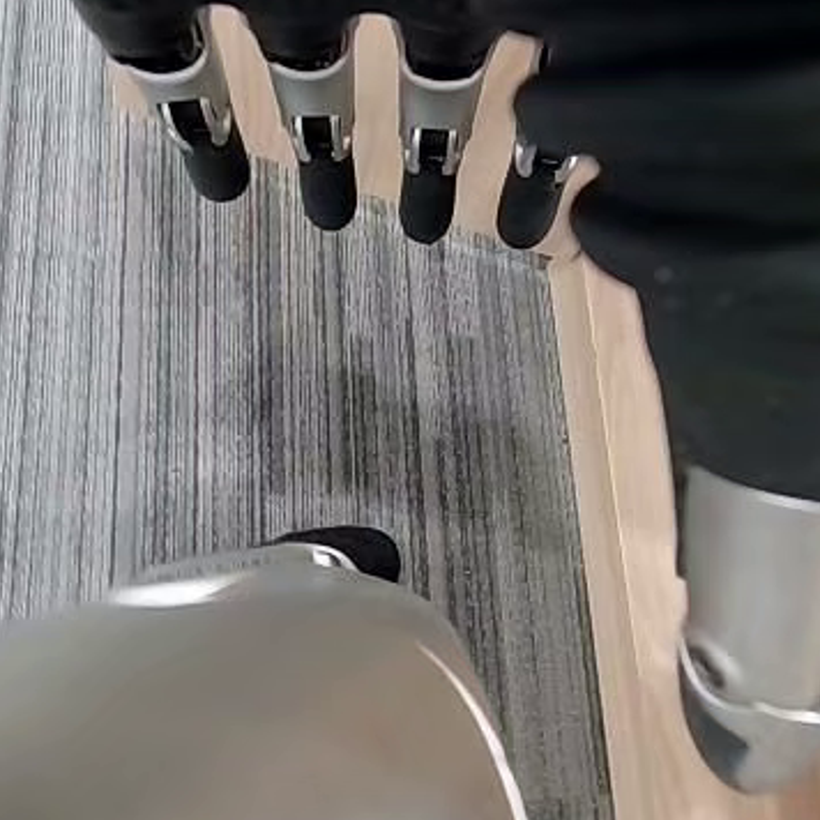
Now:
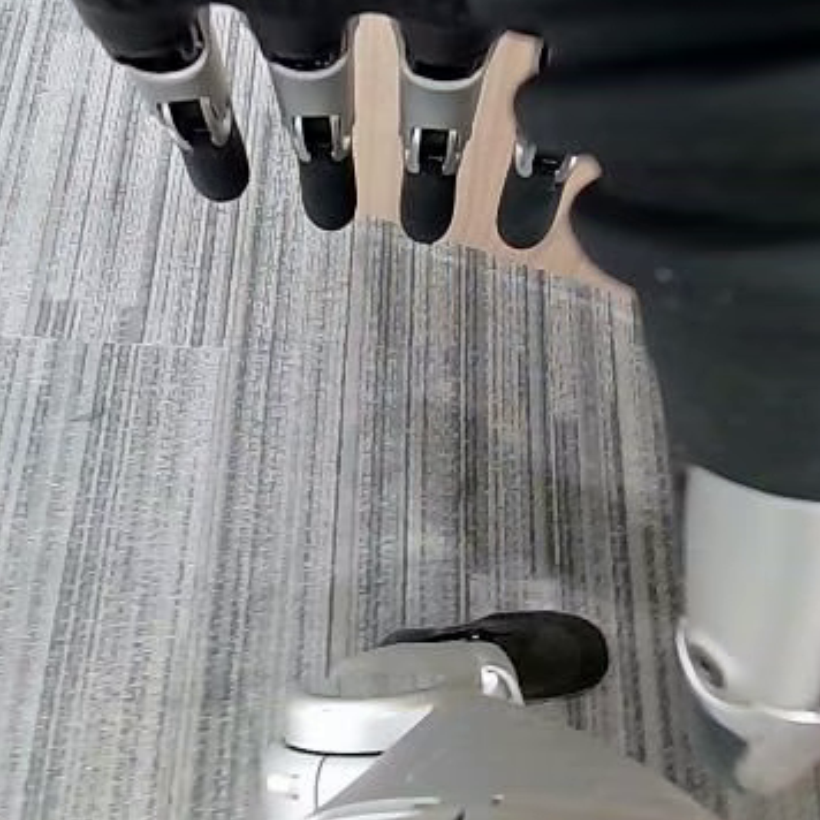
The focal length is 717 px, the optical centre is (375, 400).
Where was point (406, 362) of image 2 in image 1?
[193, 281]
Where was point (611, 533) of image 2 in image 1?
[405, 446]
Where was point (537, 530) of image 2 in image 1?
[334, 449]
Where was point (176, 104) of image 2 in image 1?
on the gripper
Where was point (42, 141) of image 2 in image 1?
out of view
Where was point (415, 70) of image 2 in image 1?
on the gripper
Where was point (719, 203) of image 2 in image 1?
on the gripper
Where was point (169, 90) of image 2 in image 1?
on the gripper
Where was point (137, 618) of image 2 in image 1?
out of view
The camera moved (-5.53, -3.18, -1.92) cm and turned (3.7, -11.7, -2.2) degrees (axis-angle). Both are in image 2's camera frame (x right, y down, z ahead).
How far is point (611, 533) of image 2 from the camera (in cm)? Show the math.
Same point in image 1: (405, 446)
Lens distortion: small
Without the rotation = (405, 446) rotated by (-3.7, 11.7, 2.2) degrees = (553, 499)
Disparity in x = 553 - 611 = -58 px
Pixels from centre = 553 - 375 = 178 px
Depth = (focal length * move right - pixels from centre * move ahead) / disparity = (717 * (-5.53) - 178 * (-1.92)) / (-58) = (-3965.01 - (-341.76)) / (-58) = -3623.25 / (-58) = 62.5 cm
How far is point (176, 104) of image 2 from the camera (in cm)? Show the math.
Same point in image 1: it moves with the camera, so can't triangulate
Depth by eye ≈ 14.2 cm
